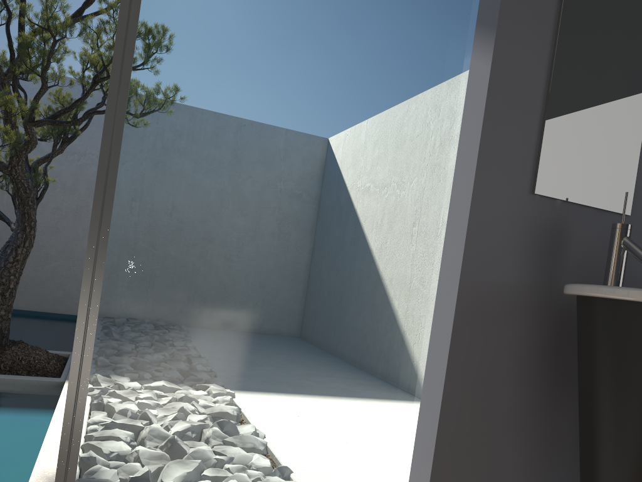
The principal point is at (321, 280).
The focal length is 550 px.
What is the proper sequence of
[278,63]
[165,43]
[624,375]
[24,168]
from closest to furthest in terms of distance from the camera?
[624,375] < [165,43] < [278,63] < [24,168]

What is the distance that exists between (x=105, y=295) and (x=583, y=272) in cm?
128

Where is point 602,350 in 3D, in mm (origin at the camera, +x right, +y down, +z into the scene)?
(588, 144, 1157)

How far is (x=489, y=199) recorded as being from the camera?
57.4 inches

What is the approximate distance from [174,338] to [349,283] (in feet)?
1.53

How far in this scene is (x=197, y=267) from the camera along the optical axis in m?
1.32

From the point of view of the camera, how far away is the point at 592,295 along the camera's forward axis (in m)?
1.15

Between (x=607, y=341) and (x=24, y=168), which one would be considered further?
(x=24, y=168)

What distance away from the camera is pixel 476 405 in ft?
4.87

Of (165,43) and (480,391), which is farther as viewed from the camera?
(480,391)

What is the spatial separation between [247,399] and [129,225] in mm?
508

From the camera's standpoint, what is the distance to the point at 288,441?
1.43m

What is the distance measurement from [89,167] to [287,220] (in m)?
5.96

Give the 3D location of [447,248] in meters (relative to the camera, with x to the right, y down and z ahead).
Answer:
(0.35, -0.09, 1.51)

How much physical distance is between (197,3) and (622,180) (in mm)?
1248

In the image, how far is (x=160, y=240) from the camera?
1.29m

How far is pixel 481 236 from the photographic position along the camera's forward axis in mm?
1457

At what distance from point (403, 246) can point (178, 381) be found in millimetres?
682

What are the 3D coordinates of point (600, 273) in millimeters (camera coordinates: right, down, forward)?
(810, -23, 1607)

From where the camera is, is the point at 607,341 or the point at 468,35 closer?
the point at 607,341

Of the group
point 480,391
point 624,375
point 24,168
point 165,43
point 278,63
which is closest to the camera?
point 624,375

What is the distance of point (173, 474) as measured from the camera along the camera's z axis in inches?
52.5

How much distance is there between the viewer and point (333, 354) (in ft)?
4.79
